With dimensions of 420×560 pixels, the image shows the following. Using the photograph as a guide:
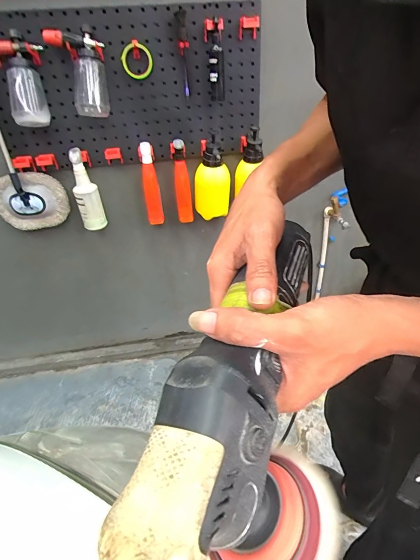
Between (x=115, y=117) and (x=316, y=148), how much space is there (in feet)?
2.92

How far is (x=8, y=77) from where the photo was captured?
878 mm

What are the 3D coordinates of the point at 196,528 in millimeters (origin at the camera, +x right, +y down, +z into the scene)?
(-7, 119, 150)

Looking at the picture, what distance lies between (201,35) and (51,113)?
52.2cm

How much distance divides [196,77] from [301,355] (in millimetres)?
1078

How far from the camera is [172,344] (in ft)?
5.22

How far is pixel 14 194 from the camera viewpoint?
1062 mm

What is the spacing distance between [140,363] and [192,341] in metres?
0.28

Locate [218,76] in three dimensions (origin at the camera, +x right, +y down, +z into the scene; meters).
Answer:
(0.026, -0.629, 0.964)

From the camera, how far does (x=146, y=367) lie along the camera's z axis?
148.6 cm

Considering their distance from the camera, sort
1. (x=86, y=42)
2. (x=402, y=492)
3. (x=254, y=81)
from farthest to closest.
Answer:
(x=254, y=81)
(x=86, y=42)
(x=402, y=492)

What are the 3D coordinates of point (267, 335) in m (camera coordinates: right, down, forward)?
(0.038, 0.037, 0.209)

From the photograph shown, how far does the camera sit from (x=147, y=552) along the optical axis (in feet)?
0.47

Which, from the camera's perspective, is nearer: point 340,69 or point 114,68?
point 340,69

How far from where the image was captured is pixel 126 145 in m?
1.08

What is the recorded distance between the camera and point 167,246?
1393mm

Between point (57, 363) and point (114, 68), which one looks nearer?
point (114, 68)

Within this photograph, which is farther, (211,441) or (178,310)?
(178,310)

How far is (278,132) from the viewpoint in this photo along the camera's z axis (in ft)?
3.52

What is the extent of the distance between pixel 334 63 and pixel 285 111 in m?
0.91

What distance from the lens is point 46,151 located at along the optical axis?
3.366ft

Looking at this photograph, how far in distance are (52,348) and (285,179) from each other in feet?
4.73

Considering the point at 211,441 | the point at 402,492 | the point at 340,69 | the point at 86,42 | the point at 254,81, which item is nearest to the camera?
the point at 211,441
